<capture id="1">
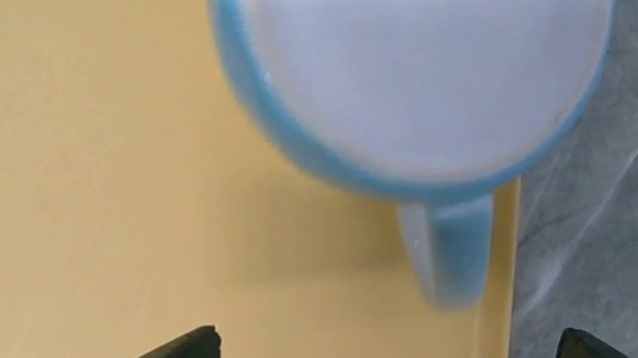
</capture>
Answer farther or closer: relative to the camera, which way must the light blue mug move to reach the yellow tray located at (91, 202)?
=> farther
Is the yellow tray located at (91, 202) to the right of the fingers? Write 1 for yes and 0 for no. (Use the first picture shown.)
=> 0
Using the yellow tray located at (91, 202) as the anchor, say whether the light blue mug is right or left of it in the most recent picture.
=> right
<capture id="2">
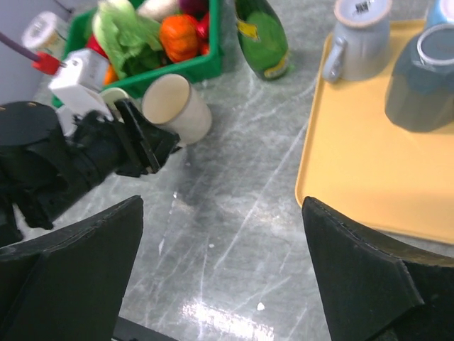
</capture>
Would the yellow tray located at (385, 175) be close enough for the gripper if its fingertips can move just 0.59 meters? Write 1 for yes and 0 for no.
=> 1
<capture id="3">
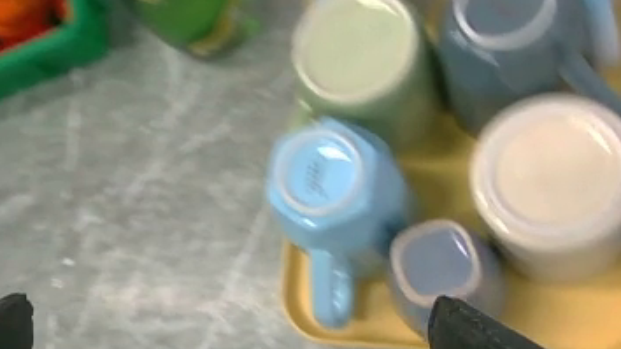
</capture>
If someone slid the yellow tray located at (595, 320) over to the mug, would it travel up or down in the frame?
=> up
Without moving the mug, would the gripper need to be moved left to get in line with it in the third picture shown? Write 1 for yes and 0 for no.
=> 0
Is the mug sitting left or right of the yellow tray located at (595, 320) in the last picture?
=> left
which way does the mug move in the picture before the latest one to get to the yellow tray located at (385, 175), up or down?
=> down
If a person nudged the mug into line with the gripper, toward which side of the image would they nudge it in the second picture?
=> left
